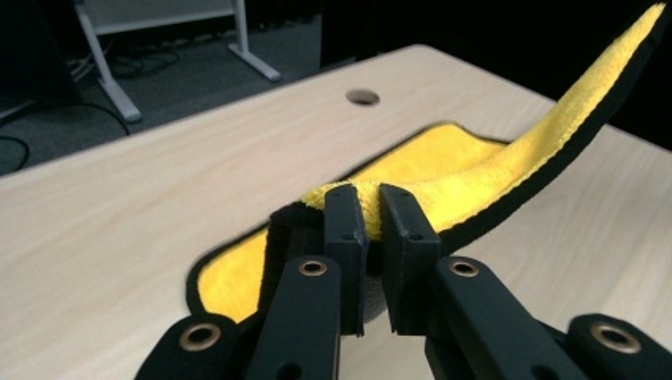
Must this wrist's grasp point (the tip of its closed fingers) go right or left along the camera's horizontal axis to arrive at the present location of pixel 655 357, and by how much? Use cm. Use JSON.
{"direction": "right", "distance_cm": 3.6}

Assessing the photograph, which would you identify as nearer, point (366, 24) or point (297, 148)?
point (297, 148)

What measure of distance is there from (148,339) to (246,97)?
1719mm

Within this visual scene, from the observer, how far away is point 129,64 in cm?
198.1

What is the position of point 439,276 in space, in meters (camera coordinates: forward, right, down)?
(0.069, 0.021, 0.017)

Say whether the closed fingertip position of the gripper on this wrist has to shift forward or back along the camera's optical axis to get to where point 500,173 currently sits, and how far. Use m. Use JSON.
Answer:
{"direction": "forward", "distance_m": 0.057}

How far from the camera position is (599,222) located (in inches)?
13.68

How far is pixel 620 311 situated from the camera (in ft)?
0.90

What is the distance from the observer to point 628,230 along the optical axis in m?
0.34

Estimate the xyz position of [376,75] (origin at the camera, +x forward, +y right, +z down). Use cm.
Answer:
(54.9, 6.7, -18.3)

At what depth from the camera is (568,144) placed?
158 millimetres

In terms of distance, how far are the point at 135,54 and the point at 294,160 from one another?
2.19 m

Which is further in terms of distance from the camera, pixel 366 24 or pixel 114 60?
pixel 114 60

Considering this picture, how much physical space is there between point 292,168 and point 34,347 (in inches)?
9.64

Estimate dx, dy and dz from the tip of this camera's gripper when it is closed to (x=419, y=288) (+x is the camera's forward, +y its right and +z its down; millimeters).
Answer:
(-35, 8, 16)

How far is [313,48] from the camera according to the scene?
234.7cm

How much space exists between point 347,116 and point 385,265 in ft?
1.25

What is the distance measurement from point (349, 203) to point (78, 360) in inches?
9.16

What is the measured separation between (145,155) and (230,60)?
1951 millimetres

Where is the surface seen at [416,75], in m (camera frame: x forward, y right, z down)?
(0.561, 0.134, -0.187)

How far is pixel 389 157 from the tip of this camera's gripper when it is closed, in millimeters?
280

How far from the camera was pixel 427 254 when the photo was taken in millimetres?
76

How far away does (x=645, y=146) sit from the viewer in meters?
0.46

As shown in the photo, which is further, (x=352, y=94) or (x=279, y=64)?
(x=279, y=64)

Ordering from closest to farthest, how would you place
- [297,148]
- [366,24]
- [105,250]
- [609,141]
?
[105,250] → [297,148] → [609,141] → [366,24]

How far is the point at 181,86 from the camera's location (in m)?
1.84

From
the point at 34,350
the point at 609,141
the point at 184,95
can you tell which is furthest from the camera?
the point at 184,95
